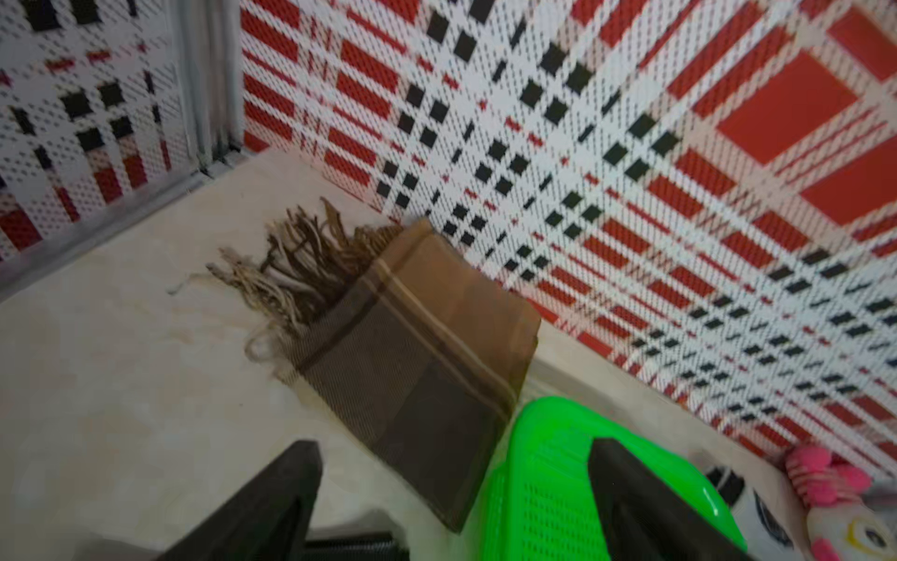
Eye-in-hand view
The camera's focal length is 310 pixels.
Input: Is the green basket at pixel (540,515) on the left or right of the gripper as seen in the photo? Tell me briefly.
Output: Right!
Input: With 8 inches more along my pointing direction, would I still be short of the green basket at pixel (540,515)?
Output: no
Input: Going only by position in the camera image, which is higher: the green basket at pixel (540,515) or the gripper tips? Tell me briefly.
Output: The gripper tips are higher in the camera image.
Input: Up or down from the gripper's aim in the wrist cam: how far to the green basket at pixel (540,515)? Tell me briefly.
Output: It's 10.5 inches down.
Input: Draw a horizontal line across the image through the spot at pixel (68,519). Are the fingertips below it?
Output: No.
